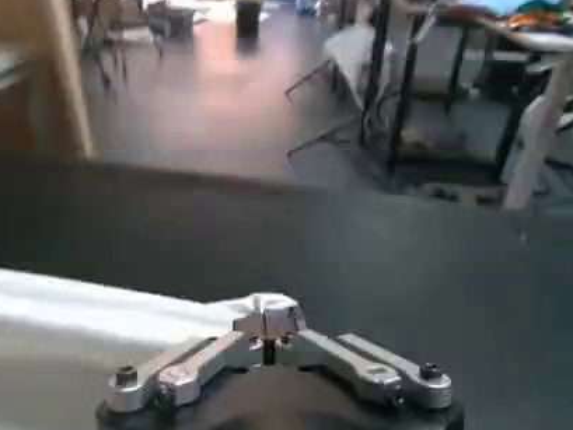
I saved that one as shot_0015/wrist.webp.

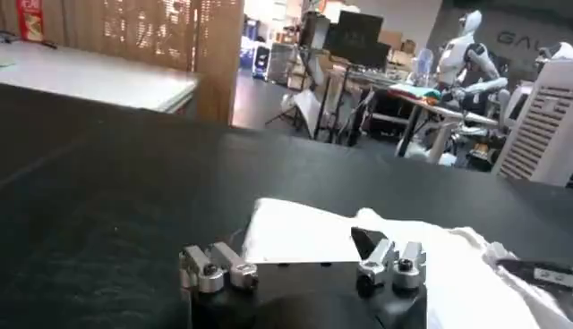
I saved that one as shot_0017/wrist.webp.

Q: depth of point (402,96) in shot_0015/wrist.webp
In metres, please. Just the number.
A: 2.11
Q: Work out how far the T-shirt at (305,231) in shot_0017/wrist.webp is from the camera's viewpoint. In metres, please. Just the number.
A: 0.30
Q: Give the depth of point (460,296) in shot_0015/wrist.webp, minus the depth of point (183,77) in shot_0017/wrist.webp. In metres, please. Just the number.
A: -0.65
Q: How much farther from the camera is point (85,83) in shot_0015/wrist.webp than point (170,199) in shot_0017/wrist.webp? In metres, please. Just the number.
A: 3.06
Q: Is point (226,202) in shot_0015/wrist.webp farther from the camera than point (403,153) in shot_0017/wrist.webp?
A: No.
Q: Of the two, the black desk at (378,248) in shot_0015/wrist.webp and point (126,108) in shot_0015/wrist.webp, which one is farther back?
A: point (126,108) in shot_0015/wrist.webp
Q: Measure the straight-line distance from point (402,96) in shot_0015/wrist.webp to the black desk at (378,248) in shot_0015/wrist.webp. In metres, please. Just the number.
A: 1.82
